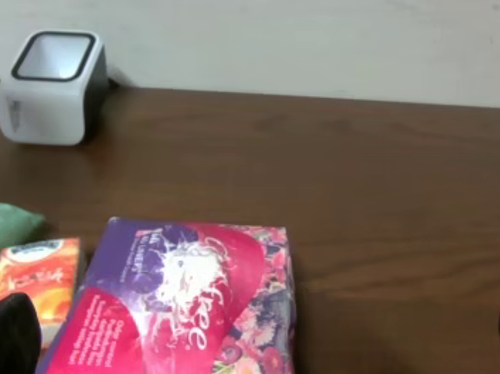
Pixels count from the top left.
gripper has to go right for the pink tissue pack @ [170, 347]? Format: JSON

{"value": false}

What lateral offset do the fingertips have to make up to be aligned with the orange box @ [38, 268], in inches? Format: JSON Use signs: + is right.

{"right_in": -5.5}

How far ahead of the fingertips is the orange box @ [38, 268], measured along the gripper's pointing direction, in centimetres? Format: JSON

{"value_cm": 16.0}

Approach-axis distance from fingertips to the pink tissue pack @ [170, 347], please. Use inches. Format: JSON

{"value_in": 3.4}

